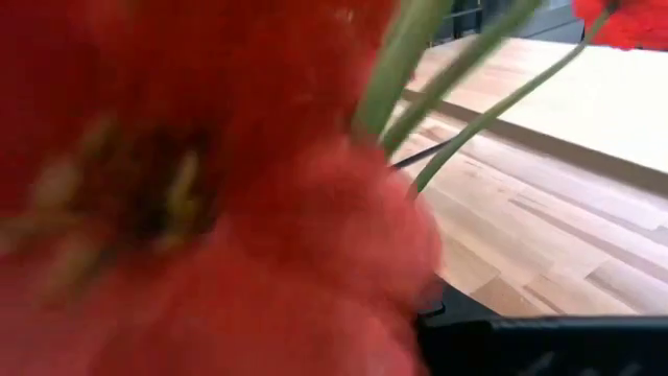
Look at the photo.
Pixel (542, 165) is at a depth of 0.44 metres.
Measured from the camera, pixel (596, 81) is 0.27 metres away.
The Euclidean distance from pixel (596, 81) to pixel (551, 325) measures 0.31 metres.
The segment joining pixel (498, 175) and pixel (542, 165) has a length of 0.06 metres.
